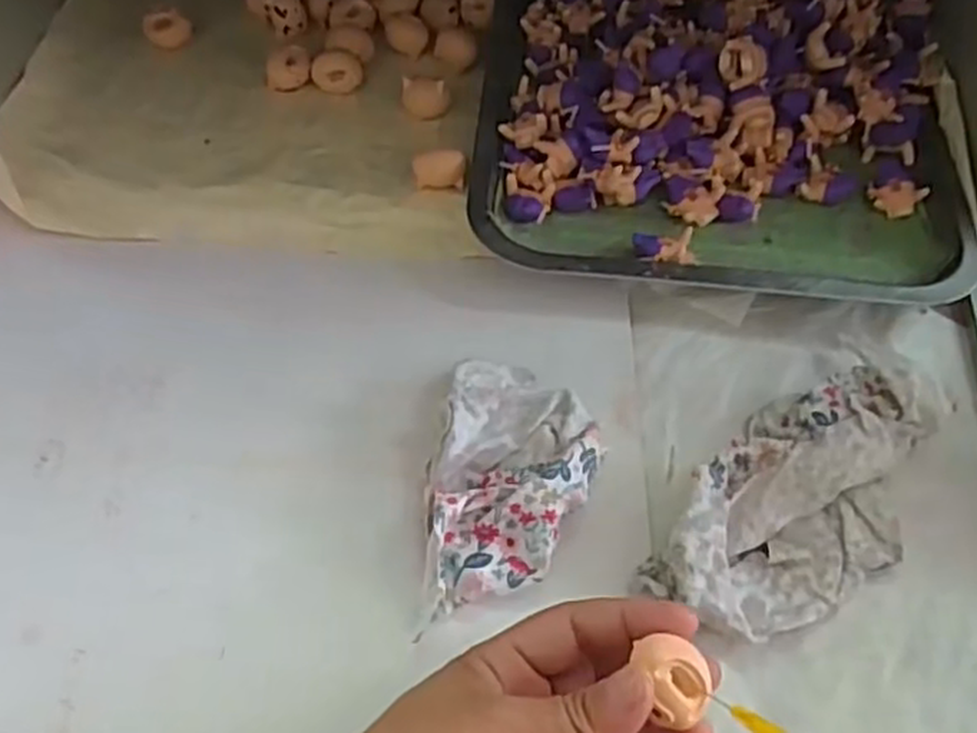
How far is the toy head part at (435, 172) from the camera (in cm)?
47.7
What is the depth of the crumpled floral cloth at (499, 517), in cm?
37.7
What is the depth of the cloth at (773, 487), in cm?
37.4
